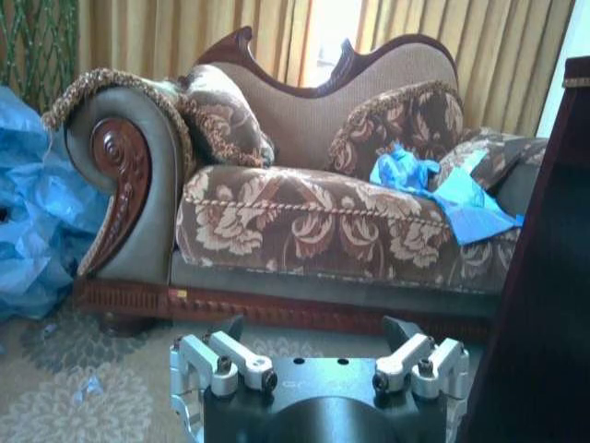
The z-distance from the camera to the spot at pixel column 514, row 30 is 2.55 m.
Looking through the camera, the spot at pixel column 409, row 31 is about 2.39 m away.
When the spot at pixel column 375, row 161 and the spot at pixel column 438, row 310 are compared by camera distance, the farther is the spot at pixel column 375, row 161.
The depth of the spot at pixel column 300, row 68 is 2.27 m.
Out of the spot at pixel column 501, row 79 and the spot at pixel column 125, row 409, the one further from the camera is the spot at pixel column 501, row 79.
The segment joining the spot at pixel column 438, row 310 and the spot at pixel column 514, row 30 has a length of 2.41 m.
